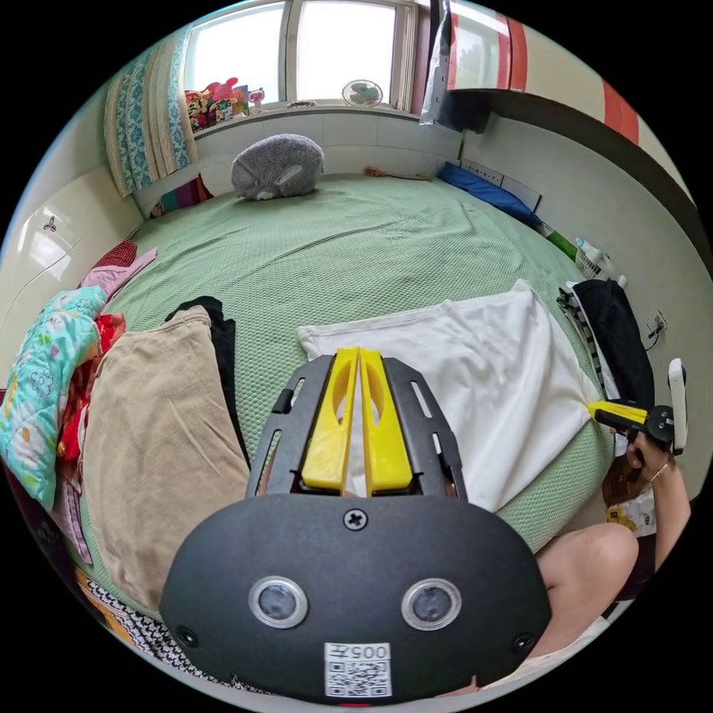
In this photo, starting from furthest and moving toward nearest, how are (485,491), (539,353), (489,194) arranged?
(489,194)
(539,353)
(485,491)

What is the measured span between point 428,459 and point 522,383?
32.3 centimetres

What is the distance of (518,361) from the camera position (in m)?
0.30

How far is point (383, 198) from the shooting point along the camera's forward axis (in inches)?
29.00

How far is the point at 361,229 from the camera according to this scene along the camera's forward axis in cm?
52.7

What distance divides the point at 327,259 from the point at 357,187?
2.543 feet

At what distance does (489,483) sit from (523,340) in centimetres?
26.8

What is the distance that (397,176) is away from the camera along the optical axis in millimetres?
1055

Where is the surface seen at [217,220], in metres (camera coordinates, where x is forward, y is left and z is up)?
(0.632, 0.596, 0.591)

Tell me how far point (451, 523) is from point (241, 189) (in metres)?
1.21

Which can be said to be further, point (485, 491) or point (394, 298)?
point (394, 298)

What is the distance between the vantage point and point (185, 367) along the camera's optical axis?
19.8 centimetres

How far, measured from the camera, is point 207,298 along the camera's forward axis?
0.886ft

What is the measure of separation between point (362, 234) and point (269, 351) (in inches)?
16.45

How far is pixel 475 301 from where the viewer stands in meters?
0.38

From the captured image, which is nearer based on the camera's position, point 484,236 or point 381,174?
point 484,236

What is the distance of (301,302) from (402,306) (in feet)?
0.59

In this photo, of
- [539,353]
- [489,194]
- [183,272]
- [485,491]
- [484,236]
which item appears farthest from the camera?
[489,194]

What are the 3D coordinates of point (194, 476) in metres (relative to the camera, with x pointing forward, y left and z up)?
(0.154, 0.171, -0.118)

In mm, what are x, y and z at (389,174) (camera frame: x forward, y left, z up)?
(1056, -196, 1253)

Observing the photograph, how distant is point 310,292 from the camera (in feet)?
1.20

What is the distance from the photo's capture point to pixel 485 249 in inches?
19.85

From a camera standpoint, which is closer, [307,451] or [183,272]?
[307,451]
